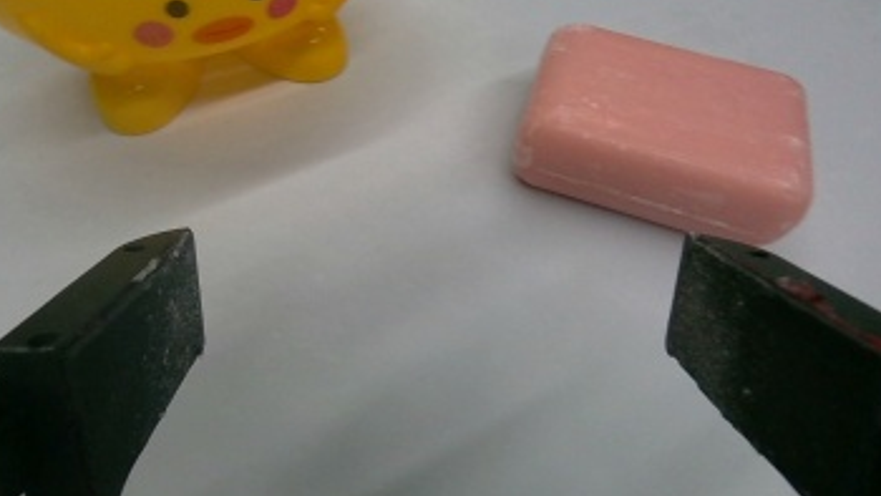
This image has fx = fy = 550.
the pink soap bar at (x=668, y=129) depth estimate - 14.7 centimetres.
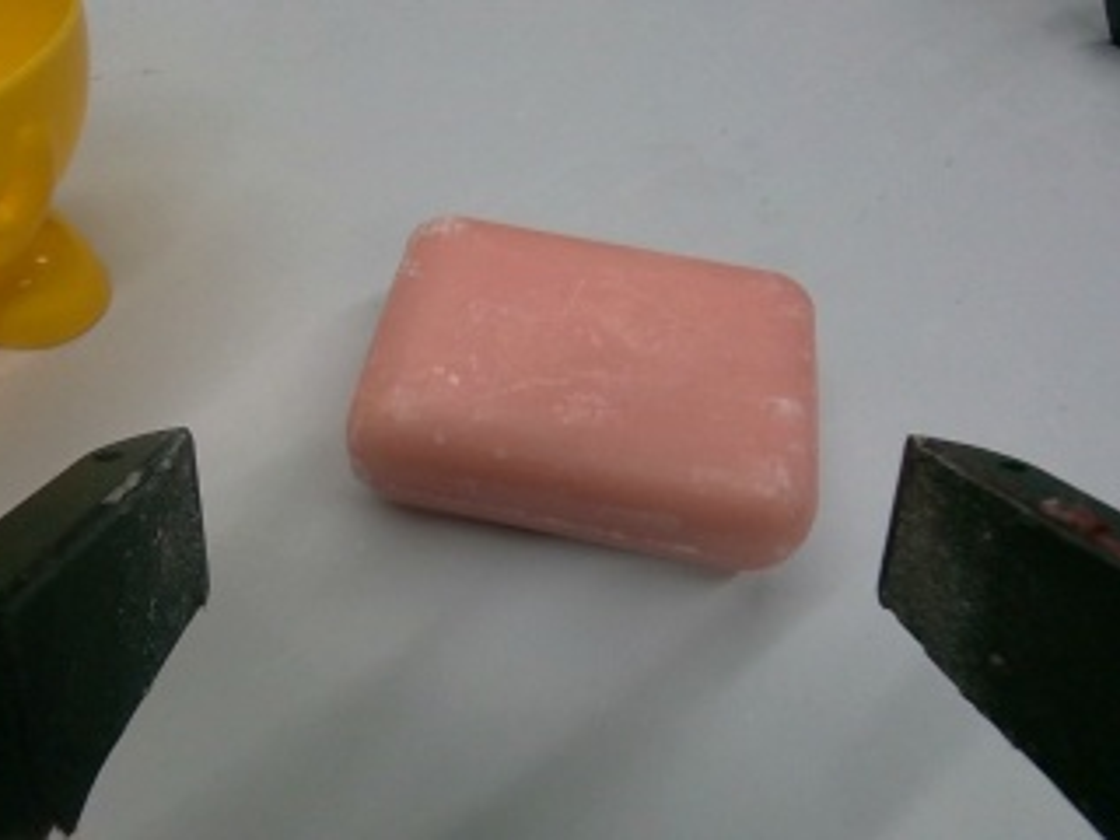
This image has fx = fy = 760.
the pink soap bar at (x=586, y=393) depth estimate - 12.3 centimetres.
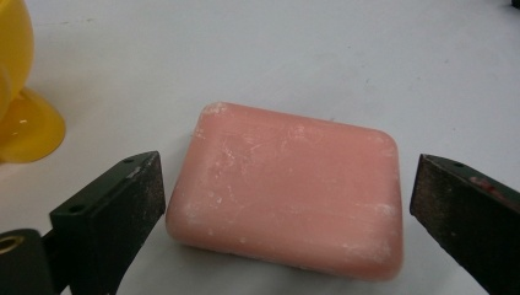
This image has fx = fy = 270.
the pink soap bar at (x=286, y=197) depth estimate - 8.5 centimetres.
